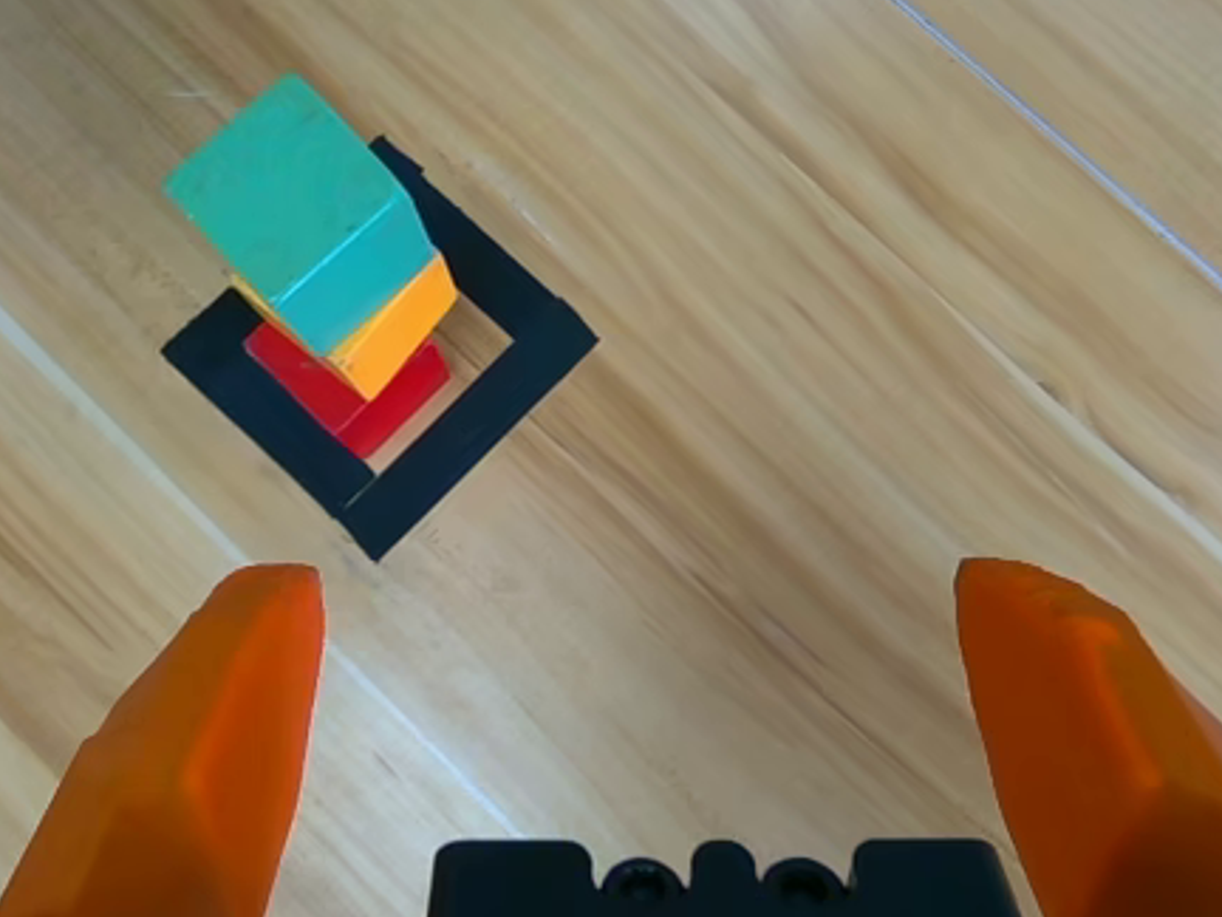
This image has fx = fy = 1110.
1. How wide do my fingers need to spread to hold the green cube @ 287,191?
5.3 cm.
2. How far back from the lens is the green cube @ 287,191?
24.4 cm.
